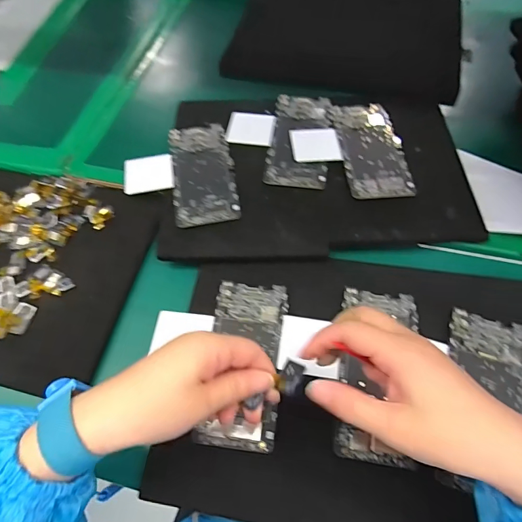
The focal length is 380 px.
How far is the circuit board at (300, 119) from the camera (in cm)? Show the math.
Endpoints: (301, 96), (293, 187)
True span ≈ 11.5 cm
Span in the image = √((301 - 293)² + (187 - 96)²) = 91 px
Distance = focal length × true span / span in the image = 380 × 11.5 / 91 = 48.0 cm
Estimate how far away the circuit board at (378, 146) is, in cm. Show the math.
Endpoints: (360, 105), (385, 198)
True span ≈ 11.8 cm
Span in the image = √((385 - 360)² + (198 - 105)²) = 96 px
Distance = focal length × true span / span in the image = 380 × 11.8 / 96 = 46.7 cm
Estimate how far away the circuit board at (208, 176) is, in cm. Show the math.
Endpoints: (196, 126), (210, 224)
True span ≈ 12.0 cm
Span in the image = √((210 - 196)² + (224 - 126)²) = 99 px
Distance = focal length × true span / span in the image = 380 × 12.0 / 99 = 46.1 cm
